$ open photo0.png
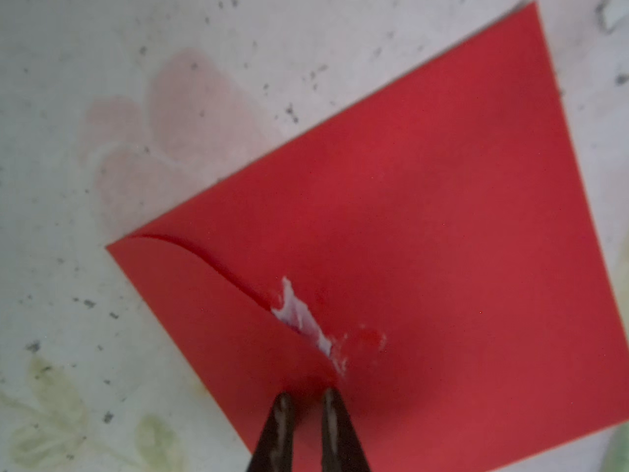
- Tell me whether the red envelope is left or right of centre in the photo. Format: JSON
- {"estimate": "right"}
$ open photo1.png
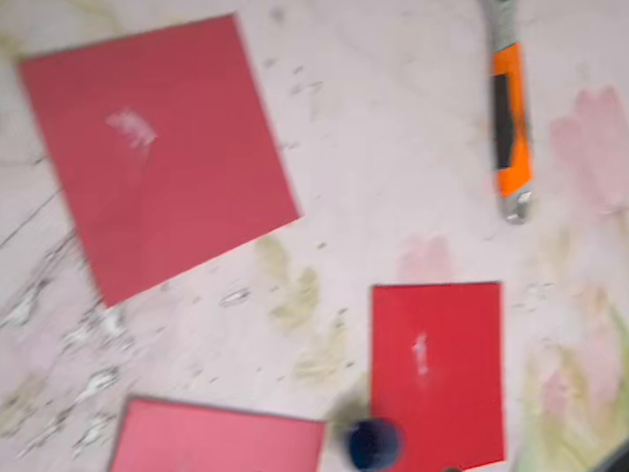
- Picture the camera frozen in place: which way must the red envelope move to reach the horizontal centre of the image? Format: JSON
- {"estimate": "right"}
